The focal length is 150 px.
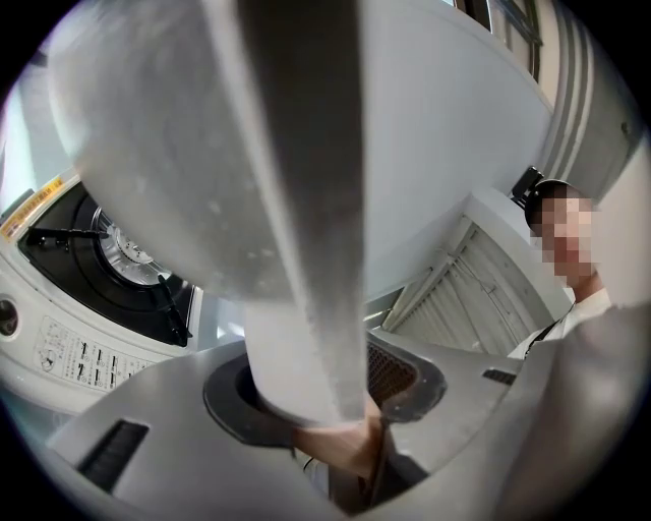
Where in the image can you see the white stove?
(93, 346)

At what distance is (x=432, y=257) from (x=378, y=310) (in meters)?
1.849

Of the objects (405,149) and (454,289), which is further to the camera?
(454,289)

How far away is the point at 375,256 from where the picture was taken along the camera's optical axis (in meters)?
1.162

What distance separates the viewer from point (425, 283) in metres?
2.041

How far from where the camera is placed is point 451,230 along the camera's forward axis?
1.276 metres

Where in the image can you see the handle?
(304,336)

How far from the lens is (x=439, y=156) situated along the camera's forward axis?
2.116 ft

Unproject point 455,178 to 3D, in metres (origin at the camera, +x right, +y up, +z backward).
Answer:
(0.876, 0.549, -0.794)

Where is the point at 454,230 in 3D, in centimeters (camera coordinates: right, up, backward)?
(130.2, 29.1, -129.3)

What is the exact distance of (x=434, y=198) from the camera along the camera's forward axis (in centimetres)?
88.6

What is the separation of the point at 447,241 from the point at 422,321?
196.3 centimetres

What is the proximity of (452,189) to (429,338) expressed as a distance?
283.3cm

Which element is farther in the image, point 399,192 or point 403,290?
point 403,290

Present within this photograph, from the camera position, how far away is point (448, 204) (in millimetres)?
966

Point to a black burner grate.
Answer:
(175, 311)

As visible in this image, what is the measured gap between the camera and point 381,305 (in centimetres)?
287.7

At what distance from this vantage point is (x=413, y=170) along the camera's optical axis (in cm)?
68.1

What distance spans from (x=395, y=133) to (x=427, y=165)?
0.306 m

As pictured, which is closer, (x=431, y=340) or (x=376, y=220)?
(x=376, y=220)
